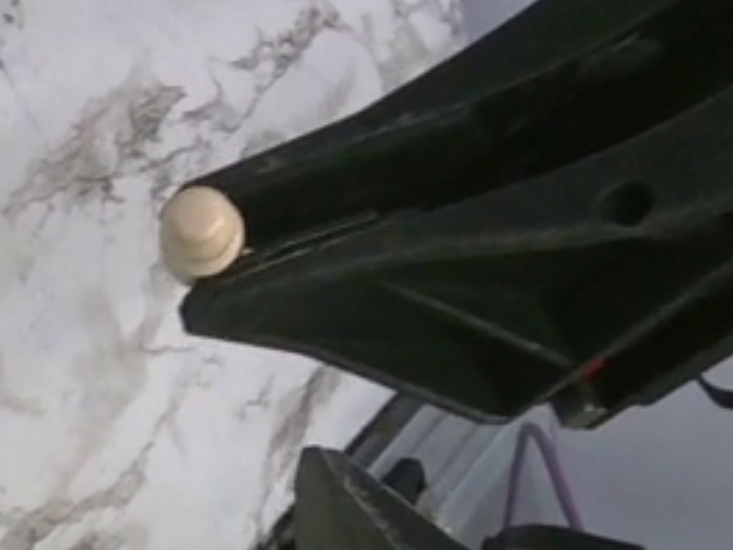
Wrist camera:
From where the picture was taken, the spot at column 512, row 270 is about 24.4 cm away.
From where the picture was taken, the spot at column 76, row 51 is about 44.4 cm away.
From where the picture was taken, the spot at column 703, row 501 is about 87.8 cm away.
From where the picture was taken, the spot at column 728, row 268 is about 23.5 cm away.
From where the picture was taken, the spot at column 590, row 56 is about 24.0 cm away.
